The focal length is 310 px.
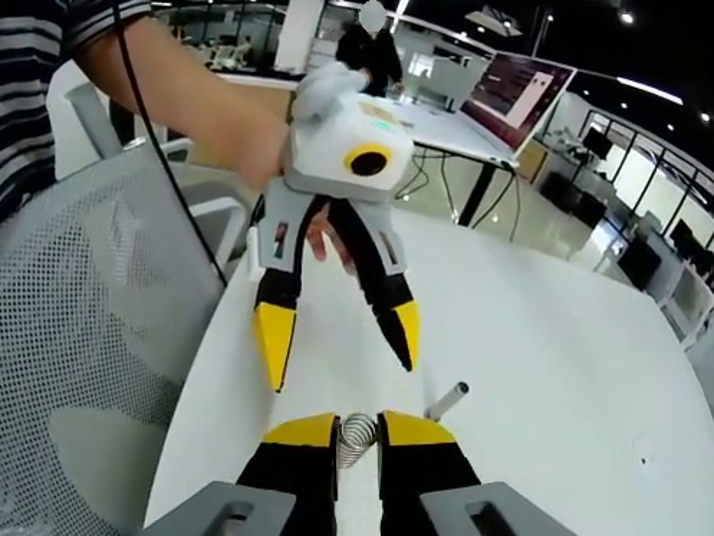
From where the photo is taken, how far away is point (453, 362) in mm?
307

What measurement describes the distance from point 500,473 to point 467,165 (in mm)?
3944

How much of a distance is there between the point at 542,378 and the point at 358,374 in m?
0.24

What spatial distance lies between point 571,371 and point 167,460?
47.9cm

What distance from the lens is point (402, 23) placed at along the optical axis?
390.7 cm

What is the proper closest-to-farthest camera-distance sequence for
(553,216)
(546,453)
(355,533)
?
(355,533) → (546,453) → (553,216)

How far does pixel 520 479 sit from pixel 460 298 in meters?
0.25

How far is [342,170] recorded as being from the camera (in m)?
0.18

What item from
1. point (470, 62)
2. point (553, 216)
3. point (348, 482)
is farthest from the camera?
point (470, 62)

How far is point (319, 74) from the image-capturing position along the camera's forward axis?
0.518ft

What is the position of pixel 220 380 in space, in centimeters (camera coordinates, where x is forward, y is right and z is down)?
(22.8, -11.6, 9.5)

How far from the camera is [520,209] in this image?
3274 millimetres

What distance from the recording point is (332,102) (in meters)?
0.16

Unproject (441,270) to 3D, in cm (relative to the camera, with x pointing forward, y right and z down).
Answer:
(43.4, 12.4, 0.3)

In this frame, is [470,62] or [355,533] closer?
[355,533]

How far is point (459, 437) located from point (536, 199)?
4.74 metres

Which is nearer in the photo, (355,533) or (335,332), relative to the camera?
(355,533)

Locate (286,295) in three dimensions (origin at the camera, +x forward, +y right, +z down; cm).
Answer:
(17.0, -4.0, 1.5)

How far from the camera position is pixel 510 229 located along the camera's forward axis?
105.82 inches

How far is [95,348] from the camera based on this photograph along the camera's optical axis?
151 millimetres

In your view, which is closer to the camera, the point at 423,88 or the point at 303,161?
the point at 303,161

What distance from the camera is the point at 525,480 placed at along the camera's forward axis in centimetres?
20.6

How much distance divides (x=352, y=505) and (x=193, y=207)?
724 mm
